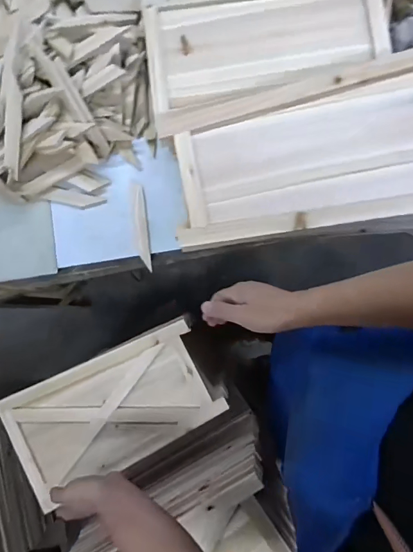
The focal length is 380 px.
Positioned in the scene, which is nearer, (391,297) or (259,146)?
(391,297)

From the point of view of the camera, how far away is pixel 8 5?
72.1 centimetres

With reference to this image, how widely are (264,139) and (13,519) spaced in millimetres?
1299

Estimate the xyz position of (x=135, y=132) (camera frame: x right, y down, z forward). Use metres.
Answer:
(-0.148, -0.299, 0.782)

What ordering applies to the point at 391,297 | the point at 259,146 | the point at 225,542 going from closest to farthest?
the point at 391,297
the point at 259,146
the point at 225,542

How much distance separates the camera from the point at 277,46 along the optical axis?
2.253 ft

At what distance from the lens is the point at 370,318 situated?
0.432 m

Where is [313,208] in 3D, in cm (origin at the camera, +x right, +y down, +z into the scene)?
(16.1, -10.1, 56.8)

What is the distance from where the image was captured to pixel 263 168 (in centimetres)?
58.4

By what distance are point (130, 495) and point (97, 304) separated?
0.998 meters

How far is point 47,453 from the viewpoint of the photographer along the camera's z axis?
81.1cm

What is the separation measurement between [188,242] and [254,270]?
28.50 inches

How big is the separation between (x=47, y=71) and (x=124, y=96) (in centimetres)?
14.9

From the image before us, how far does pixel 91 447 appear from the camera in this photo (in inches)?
31.65

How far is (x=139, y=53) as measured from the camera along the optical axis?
0.755m

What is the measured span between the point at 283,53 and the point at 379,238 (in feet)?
3.046

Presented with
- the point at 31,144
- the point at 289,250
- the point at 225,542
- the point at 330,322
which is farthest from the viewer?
the point at 289,250

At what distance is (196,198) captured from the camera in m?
0.596

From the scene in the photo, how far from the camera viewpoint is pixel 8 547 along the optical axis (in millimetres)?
1106

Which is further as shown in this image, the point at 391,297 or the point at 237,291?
the point at 237,291

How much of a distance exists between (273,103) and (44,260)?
565mm

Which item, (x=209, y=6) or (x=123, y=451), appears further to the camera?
(x=123, y=451)

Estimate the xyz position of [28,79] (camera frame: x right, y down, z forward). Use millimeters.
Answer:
(-332, -366, 693)
